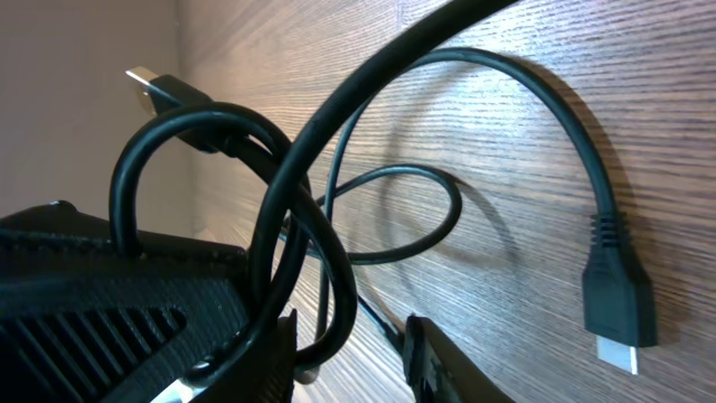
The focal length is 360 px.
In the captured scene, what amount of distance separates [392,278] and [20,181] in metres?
0.66

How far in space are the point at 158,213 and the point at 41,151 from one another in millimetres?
203

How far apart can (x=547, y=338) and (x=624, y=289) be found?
46 mm

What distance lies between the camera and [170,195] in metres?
0.71

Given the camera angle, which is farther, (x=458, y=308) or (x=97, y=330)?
(x=458, y=308)

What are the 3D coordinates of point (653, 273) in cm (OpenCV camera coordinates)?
(9.9, 2.4, 11.8)

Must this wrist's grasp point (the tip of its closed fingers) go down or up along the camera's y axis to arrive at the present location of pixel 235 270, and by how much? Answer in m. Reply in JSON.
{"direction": "up", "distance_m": 0.018}

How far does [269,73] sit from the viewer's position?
353 mm

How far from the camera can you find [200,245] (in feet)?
0.30

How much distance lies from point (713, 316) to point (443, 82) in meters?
0.14

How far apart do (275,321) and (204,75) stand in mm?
560

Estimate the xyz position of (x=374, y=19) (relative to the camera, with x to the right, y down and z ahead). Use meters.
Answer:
(0.012, -0.109, 0.218)

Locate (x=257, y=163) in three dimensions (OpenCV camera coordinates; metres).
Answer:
(-0.023, -0.009, 0.085)

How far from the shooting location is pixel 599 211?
0.411 ft

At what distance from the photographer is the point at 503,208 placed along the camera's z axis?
0.16 metres

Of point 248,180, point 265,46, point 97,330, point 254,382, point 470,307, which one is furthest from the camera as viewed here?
point 248,180

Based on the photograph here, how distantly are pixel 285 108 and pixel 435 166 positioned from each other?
0.612ft

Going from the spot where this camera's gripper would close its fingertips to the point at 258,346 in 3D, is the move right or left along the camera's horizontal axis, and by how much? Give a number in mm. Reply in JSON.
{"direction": "left", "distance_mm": 19}

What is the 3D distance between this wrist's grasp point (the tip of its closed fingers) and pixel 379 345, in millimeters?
170

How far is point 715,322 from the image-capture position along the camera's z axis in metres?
0.11

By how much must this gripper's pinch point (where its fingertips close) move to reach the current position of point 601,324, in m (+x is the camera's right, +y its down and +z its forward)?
(0.086, 0.008, 0.030)

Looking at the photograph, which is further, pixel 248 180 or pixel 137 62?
pixel 137 62

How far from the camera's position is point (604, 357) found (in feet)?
0.43

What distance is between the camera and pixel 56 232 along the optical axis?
3.80 inches

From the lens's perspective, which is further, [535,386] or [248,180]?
[248,180]

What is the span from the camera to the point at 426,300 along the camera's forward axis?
20.8 centimetres

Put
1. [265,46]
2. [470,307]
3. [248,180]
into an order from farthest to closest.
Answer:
[248,180] > [265,46] > [470,307]
